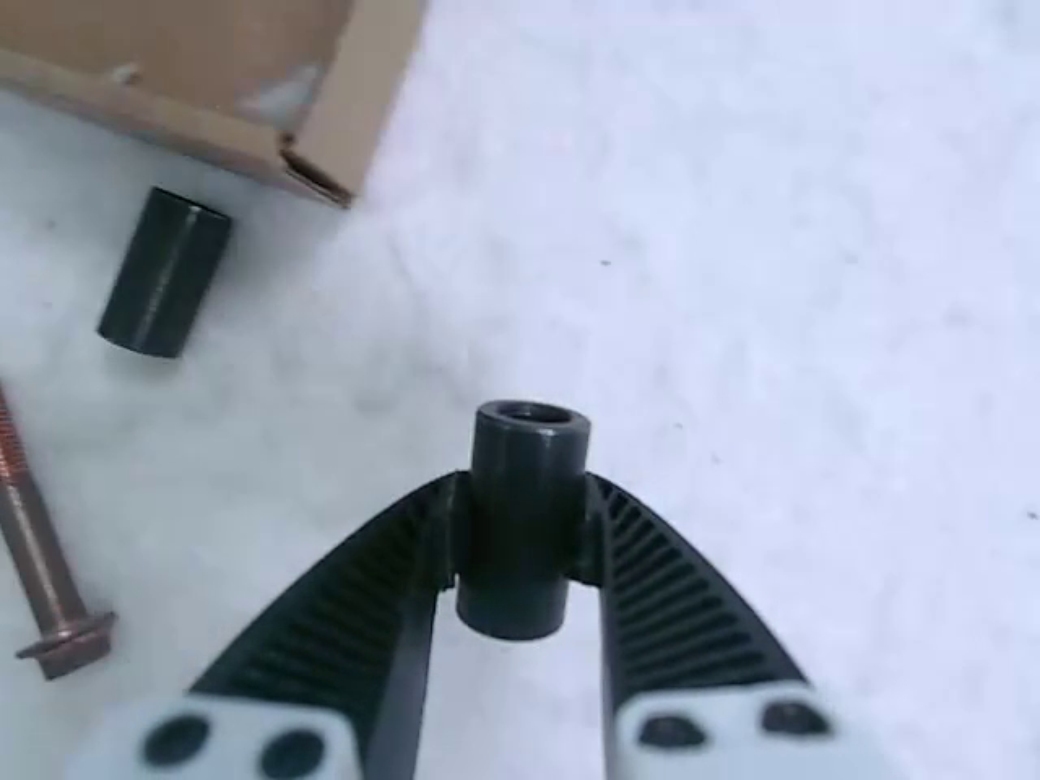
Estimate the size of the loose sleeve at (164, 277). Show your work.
True size ≈ 3.4 cm
Endpoints: (136, 351), (194, 201)
Apparent size = √((194 - 136)² + (351 - 201)²) = 161 px
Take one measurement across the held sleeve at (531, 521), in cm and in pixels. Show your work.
True size ≈ 1.9 cm
Endpoints: (471, 514), (582, 528)
Apparent size = √((582 - 471)² + (528 - 514)²) = 112 px
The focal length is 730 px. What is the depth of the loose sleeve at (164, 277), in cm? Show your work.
Distance from the camera = focal length · true size / apparent size = 730 · 3.4 / 161 = 15.4 cm
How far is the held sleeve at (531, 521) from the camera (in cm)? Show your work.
Distance from the camera = focal length · true size / apparent size = 730 · 1.9 / 112 = 12.4 cm
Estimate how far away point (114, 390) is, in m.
0.169
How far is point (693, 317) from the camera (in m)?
0.158
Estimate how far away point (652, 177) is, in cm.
15.7
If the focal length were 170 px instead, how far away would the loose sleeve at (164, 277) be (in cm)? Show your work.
Distance from the camera = focal length · true size / apparent size = 170 · 3.4 / 161 = 3.6 cm
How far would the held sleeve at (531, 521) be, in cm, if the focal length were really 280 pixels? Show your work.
Distance from the camera = focal length · true size / apparent size = 280 · 1.9 / 112 = 4.8 cm
